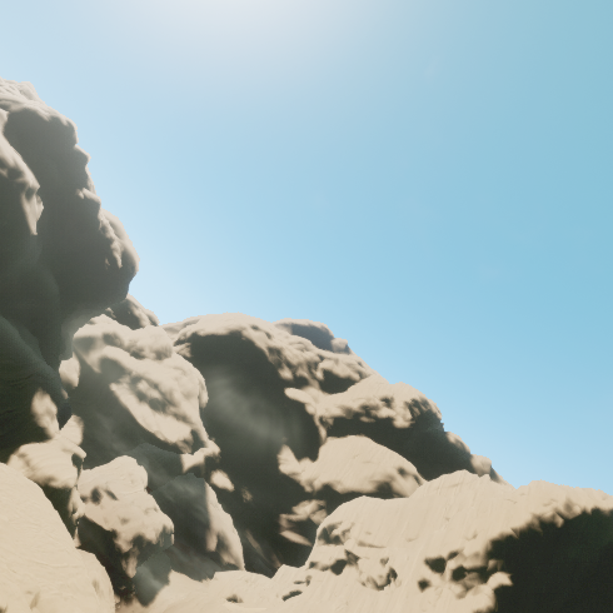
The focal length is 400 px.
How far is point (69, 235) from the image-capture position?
5771 cm

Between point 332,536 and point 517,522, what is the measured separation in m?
31.3

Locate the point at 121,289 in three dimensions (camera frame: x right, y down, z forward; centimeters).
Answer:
(-3030, -324, 6681)

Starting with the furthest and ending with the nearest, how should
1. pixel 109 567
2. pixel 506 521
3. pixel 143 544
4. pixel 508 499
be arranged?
pixel 143 544 > pixel 109 567 > pixel 508 499 > pixel 506 521

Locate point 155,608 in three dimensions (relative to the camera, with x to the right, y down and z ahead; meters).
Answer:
(-18.06, 35.97, 52.29)

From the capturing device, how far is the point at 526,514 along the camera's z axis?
144ft

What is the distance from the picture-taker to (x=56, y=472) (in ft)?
125

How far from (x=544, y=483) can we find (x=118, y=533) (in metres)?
51.1

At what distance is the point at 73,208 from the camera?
55964 millimetres

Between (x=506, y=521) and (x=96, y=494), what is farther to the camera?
(x=96, y=494)

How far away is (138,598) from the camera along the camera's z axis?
52.1 m

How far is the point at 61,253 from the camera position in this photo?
5642 cm

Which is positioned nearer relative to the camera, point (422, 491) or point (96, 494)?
point (96, 494)

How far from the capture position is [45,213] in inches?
1935

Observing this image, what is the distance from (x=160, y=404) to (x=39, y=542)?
57.6 m

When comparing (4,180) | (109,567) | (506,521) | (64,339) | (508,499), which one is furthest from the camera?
(64,339)

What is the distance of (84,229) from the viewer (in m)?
58.6

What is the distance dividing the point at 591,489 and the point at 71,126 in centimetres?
7894

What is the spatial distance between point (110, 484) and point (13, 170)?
42.1 m

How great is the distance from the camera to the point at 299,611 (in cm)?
5145

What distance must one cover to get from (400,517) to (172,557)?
37.6m

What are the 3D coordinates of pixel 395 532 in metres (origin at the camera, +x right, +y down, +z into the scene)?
(12.69, 31.22, 58.97)

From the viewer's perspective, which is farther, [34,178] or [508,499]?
[508,499]
